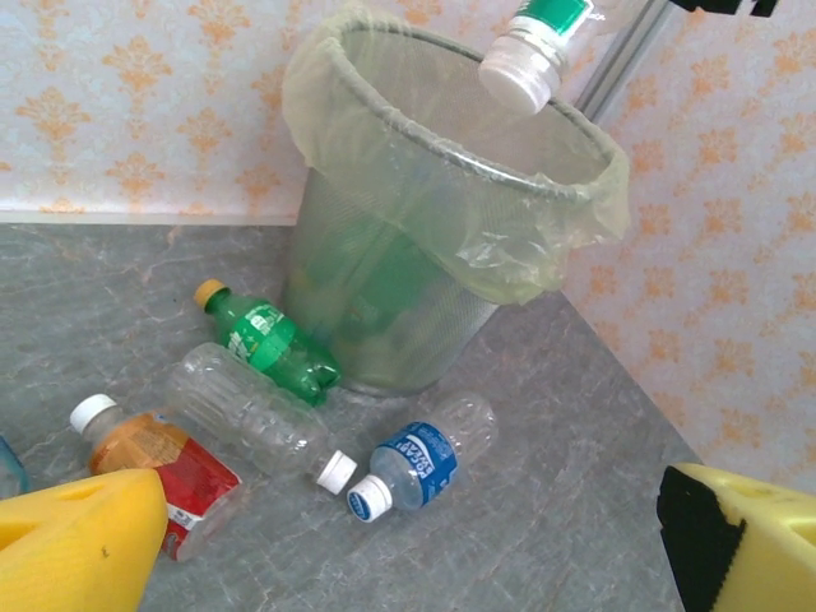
Which way, right or left in the camera's view, would the blue-capped bottle near (415, 464) move if kicked on the side turned toward the white-capped bottle near (253, 415)? Answer: right
Measured horizontally, which side edge of the photo is a shorter distance from the white-capped bottle near (253, 415): left or right? Answer: left
Suppose the image is a map with north at the top. Is the green bottle near (250, 325) north of the blue-capped bottle near (415, 464)? Answer: yes
In a mirror-image copy of the picture, is the blue-capped bottle near (415, 464) farther left than the green bottle near (250, 325)? Answer: yes
